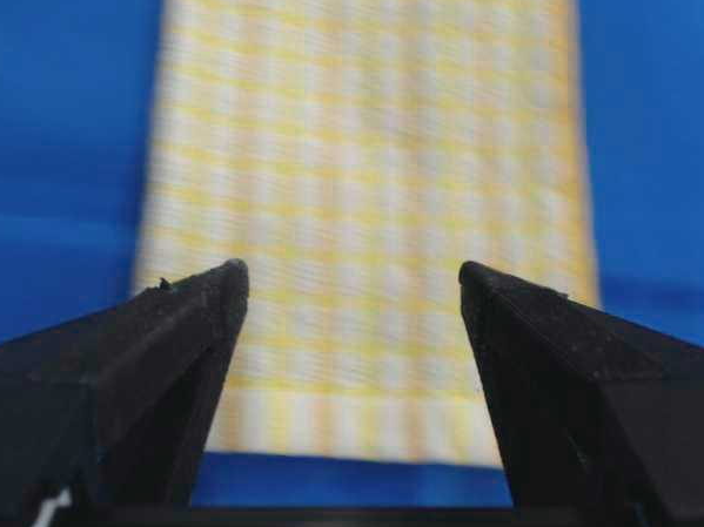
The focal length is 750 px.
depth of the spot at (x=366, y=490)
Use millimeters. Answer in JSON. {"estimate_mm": 216}
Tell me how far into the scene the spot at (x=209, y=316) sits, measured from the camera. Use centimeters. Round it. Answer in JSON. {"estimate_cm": 14}
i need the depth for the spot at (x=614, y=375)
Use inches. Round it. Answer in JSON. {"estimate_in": 4}
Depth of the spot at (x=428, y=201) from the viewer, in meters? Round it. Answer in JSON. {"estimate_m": 0.24}
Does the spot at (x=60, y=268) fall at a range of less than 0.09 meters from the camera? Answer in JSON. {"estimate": false}
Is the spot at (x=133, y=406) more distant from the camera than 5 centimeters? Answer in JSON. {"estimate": true}
